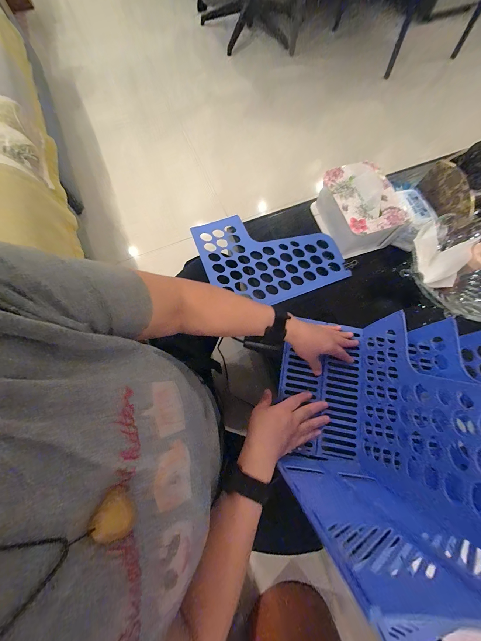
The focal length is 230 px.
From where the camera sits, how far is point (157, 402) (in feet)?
0.72

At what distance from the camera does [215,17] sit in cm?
138.7

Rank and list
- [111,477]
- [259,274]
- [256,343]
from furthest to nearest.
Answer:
[259,274] → [256,343] → [111,477]

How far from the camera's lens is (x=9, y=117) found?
0.68 metres

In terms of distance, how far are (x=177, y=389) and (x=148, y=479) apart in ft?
0.28

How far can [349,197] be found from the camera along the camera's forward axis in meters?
0.47

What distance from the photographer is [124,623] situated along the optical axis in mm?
141

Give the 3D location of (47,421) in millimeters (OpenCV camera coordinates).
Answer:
(-120, 63, 141)

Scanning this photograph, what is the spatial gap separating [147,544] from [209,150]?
2206 millimetres

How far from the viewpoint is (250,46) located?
54.69 inches

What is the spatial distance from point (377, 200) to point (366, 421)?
426 millimetres

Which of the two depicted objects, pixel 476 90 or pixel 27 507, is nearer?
pixel 27 507

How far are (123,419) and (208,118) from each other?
6.947 ft

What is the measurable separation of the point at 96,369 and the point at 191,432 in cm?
12.8

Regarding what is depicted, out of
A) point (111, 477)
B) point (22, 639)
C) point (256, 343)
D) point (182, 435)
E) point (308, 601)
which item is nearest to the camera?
point (22, 639)

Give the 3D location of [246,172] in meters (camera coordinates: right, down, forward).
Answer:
(0.047, -1.214, 1.861)

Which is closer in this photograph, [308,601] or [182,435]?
[182,435]

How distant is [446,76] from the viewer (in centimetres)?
130.5

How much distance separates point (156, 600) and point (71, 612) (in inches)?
2.46

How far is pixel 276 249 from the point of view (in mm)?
523

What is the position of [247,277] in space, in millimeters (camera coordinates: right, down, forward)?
(16, -96, 510)

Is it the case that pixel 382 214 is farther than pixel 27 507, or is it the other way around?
pixel 382 214

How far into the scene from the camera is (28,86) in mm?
943
